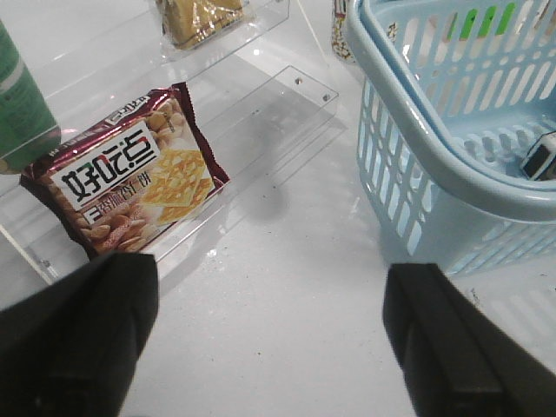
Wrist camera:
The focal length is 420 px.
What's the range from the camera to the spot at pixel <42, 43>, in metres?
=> Its depth is about 0.599 metres.
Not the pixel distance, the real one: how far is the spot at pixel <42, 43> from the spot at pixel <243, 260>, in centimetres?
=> About 44.6 centimetres apart.
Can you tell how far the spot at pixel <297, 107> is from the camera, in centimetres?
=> Its depth is about 52.9 centimetres.
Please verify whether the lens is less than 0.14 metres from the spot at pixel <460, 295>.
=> yep
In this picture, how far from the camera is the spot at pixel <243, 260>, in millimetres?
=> Looks like 405 millimetres.
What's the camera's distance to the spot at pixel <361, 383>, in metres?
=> It's 0.343 metres away.
